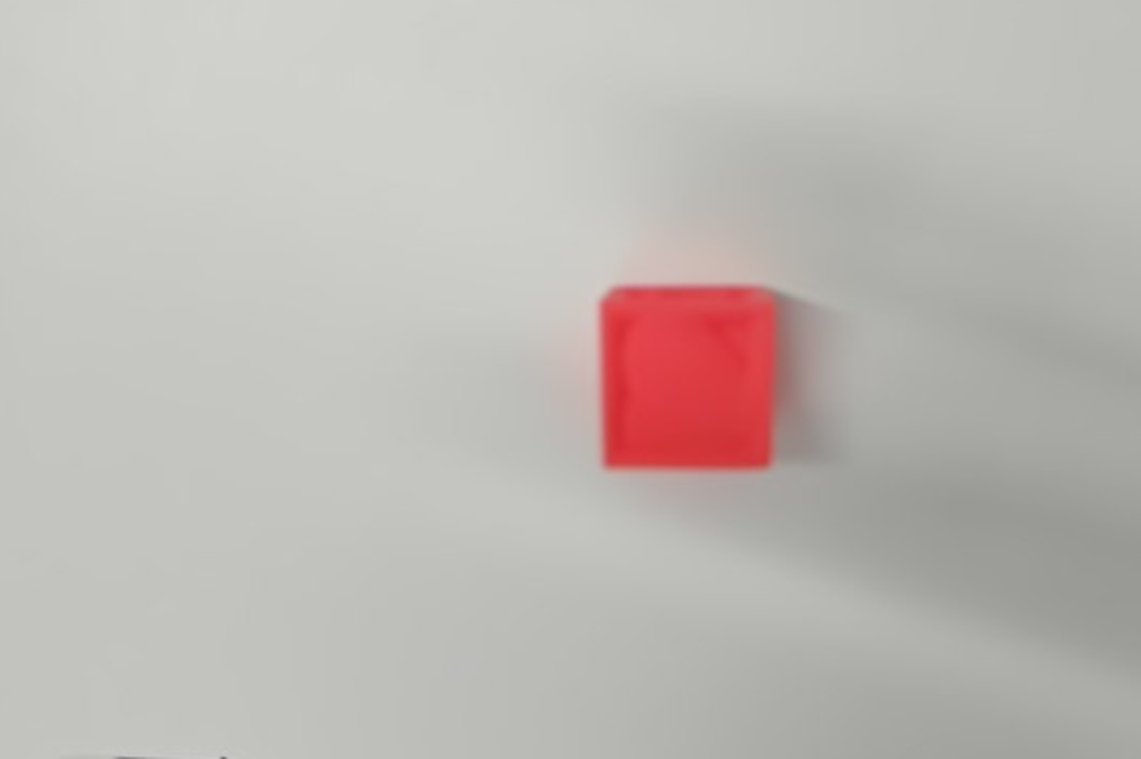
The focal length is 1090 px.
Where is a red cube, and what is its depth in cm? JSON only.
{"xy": [684, 352], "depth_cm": 33.7}
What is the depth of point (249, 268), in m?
0.382
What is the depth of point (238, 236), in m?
0.379
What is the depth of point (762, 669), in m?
0.427
